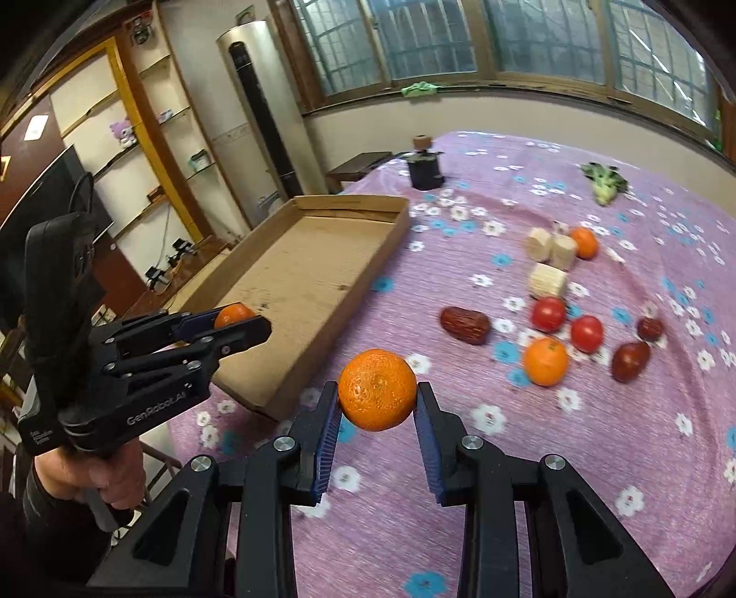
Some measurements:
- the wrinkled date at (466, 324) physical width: 2.4 centimeters.
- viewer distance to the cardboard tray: 34.1 centimeters.
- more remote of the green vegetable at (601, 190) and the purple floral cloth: The green vegetable.
